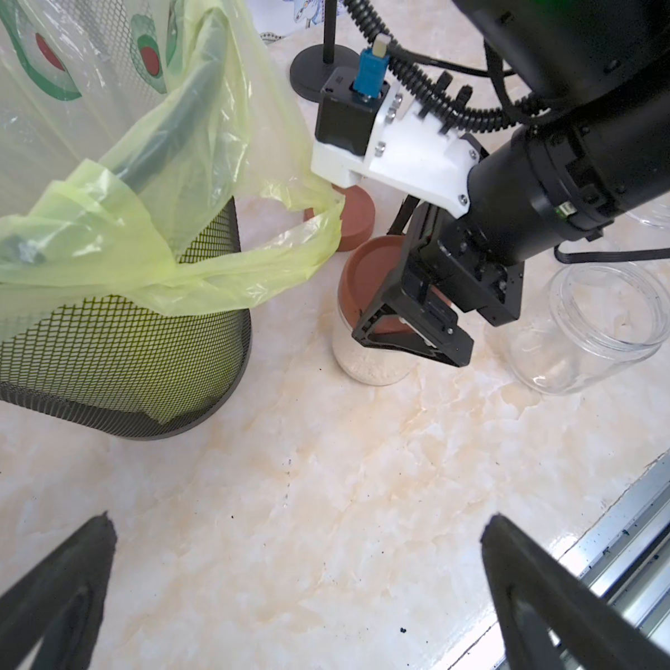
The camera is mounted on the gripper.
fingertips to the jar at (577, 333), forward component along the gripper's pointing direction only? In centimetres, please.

19 cm in the pointing direction.

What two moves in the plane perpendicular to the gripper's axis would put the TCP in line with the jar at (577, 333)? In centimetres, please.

Shift 21 cm to the right and 4 cm down.

